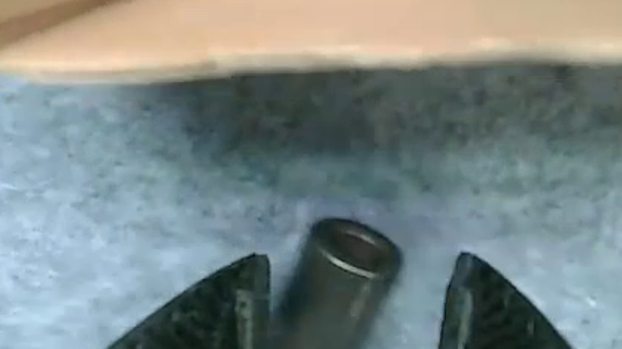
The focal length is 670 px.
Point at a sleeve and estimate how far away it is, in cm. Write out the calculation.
Position in the image: (325, 312)
Endpoints: (279, 299), (367, 341)
Size in the image = √((367 − 279)² + (341 − 299)²) = 98 px
Real size ≈ 1.7 cm
Distance from the camera = focal length × real size ÷ size in the image = 670 × 1.7 ÷ 98 = 11.6 cm
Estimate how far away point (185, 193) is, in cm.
12.5
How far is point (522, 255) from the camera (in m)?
0.124
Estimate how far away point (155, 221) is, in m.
0.128
